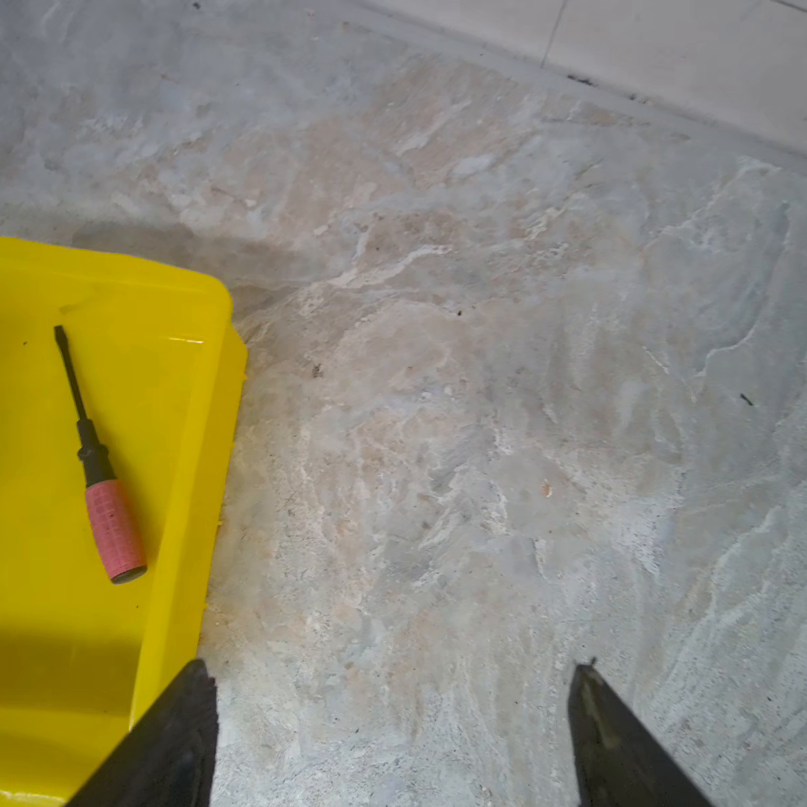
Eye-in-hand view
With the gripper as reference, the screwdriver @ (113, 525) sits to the left.
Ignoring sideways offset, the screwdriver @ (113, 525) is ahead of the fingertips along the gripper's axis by 5.9 in.
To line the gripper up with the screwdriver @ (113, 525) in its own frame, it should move 6.8 in left and 3.1 in down.
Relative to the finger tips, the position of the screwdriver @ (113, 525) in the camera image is higher.
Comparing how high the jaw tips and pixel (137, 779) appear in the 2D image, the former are higher.
